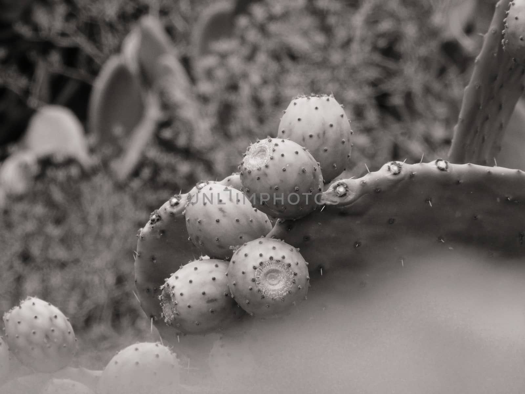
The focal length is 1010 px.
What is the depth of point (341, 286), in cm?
70.4
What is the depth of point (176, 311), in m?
0.687
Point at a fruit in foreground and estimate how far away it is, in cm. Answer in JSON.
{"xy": [320, 131], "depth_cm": 71.2}
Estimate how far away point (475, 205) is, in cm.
70.1
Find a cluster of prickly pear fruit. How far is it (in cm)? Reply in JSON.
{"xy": [238, 231], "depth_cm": 69.7}
